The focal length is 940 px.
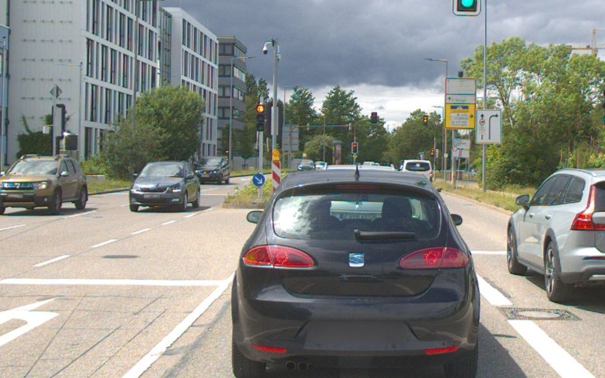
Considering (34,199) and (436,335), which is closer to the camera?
(436,335)

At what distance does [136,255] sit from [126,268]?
72.6 inches

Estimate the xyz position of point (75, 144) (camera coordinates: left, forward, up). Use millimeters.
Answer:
(16979, 72473, 3220)

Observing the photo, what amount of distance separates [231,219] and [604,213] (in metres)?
16.6

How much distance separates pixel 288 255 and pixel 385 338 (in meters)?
0.82

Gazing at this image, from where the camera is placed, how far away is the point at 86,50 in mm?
78705

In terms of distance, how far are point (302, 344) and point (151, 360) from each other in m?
1.70

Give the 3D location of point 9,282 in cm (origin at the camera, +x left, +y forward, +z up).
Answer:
(361, 1206, -110)

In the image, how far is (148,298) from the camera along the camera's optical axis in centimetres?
1092

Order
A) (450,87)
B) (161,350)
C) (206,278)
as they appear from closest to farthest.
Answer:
(161,350) < (206,278) < (450,87)

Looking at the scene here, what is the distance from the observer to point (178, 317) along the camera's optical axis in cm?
956

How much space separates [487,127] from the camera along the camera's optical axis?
45.7m

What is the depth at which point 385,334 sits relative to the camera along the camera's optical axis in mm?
6106

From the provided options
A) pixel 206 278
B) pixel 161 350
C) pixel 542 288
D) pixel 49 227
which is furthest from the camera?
pixel 49 227

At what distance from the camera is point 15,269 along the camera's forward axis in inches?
538

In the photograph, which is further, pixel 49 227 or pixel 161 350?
pixel 49 227

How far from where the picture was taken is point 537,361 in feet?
24.2

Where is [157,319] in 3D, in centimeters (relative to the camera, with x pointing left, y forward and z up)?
(140, 935, -121)

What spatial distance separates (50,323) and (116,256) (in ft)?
20.6

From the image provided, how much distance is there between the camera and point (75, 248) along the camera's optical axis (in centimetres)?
1694

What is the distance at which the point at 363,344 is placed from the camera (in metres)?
5.91

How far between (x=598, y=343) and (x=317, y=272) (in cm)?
322
